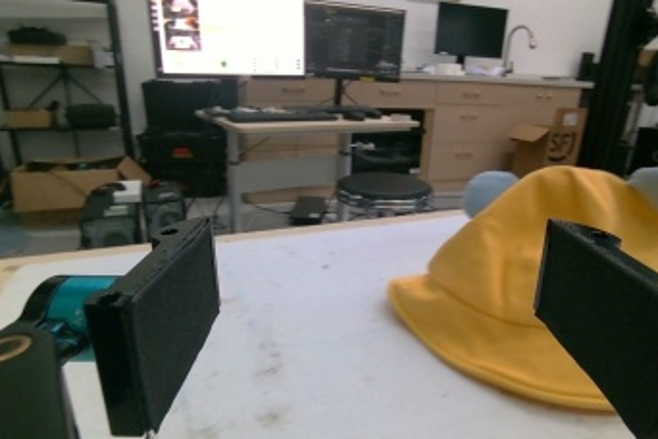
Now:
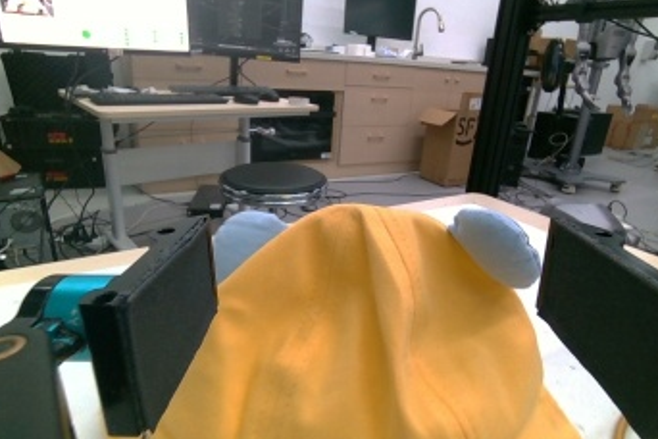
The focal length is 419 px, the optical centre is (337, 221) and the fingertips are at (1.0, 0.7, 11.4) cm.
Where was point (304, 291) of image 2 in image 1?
[532, 222]
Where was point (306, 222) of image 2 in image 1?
[533, 177]
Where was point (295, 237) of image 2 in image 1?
[525, 187]
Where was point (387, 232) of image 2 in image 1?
[590, 182]
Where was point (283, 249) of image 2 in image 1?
[518, 195]
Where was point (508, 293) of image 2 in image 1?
out of view
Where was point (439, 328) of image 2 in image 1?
[625, 244]
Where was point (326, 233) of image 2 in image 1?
[547, 184]
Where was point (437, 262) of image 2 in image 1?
[621, 204]
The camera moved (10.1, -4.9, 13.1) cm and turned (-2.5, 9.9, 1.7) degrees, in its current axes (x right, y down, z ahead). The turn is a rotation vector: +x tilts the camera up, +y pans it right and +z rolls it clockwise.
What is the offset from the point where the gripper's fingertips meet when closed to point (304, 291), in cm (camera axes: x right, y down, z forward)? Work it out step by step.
Match in image 1: (532, 222)
Lens distortion: small
With the camera's turn undone = (532, 222) rotated by (2.5, -9.9, -1.7) degrees = (450, 200)
Disparity in x = 450 - 304 = 146 px
Pixels from centre = 450 - 337 = 113 px
Depth = (focal length × move right - pixels from centre × move ahead) / disparity = (419 × 10.1 - 113 × 13.1) / 146 = (4231.9 - 1480.3) / 146 = 2751.6 / 146 = 18.8 cm
Right of the camera = (x - centre x) × depth / focal length = (304 - 337) × 18.8 / 419 = -1.5 cm
Down from the camera = (y - centre y) × depth / focal length = (291 - 221) × 18.8 / 419 = 3.1 cm
Offset = (right, down, depth) - fingertips = (-1.5, 3.1, 18.8) - (1.0, 0.7, 11.4) = (-2.5, 2.4, 7.4) cm
Between the fingers? no
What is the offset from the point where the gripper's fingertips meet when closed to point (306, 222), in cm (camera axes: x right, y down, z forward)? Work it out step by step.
Match in image 1: (533, 177)
Lens distortion: small
With the camera's turn undone = (533, 177) rotated by (2.5, -9.9, -1.7) degrees = (450, 157)
Disparity in x = 450 - 306 = 144 px
Pixels from centre = 450 - 337 = 113 px
Depth = (focal length × move right - pixels from centre × move ahead) / disparity = (419 × 10.1 - 113 × 13.1) / 144 = (4231.9 - 1480.3) / 144 = 2751.6 / 144 = 19.1 cm
Right of the camera = (x - centre x) × depth / focal length = (306 - 337) × 19.1 / 419 = -1.4 cm
Down from the camera = (y - centre y) × depth / focal length = (222 - 221) × 19.1 / 419 = 0.0 cm
Offset = (right, down, depth) - fingertips = (-1.4, 0.0, 19.1) - (1.0, 0.7, 11.4) = (-2.4, -0.7, 7.7) cm
Between the fingers? no
